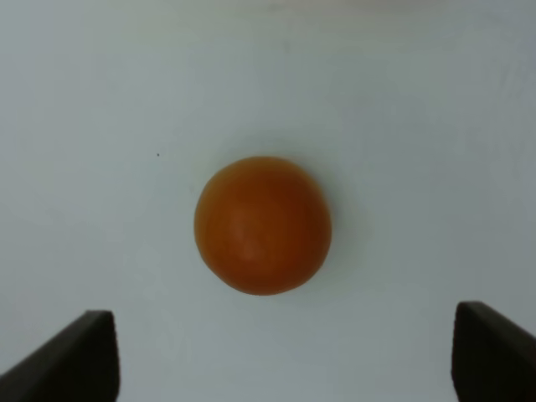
> How far is the smooth orange-red fruit in front of your fingers, counting only the gripper's forward direction in cm? Digits only.
10.5
> how much left or right till im lined up with the smooth orange-red fruit
Report lengths in cm. Digits only. Positive means left.
0.6
